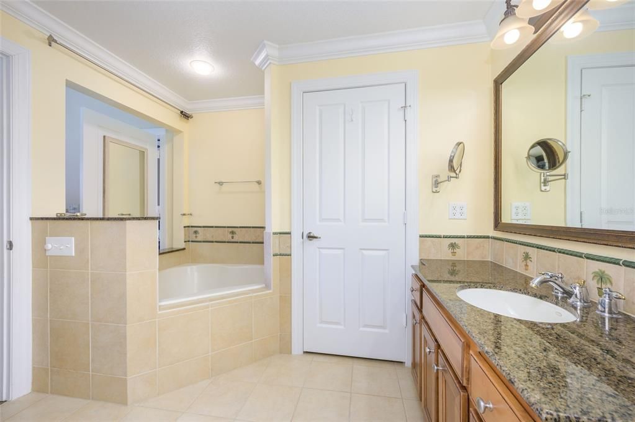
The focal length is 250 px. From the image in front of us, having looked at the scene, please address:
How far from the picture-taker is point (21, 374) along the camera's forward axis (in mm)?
1511

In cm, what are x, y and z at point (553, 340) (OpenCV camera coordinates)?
(63, 34, 67)

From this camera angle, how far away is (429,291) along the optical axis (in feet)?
4.15

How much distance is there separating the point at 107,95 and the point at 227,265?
72.5 inches

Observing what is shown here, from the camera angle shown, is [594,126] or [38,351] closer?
[594,126]

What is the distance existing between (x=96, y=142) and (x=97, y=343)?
1.65 meters

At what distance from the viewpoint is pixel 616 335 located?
69 cm

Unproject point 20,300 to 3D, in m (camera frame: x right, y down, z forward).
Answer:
(-1.77, 0.53, 1.50)

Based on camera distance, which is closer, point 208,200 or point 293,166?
point 293,166

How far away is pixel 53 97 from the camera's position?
1657 millimetres

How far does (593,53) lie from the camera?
95 cm

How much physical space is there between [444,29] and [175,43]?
1.95m

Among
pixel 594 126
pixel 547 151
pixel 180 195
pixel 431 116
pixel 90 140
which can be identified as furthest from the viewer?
pixel 180 195

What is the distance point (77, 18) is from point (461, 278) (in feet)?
9.26

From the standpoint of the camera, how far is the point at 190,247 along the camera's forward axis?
2896mm

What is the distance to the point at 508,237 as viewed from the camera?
152cm

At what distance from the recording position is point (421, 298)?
138 cm

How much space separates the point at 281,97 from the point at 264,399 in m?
2.10

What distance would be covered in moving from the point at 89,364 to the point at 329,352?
1531 millimetres

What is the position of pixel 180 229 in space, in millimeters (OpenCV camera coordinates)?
(-1577, 211, 2891)

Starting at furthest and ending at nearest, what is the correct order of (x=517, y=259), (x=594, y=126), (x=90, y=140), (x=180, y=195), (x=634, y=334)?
(x=180, y=195)
(x=90, y=140)
(x=517, y=259)
(x=594, y=126)
(x=634, y=334)

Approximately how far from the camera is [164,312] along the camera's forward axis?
1.56 metres
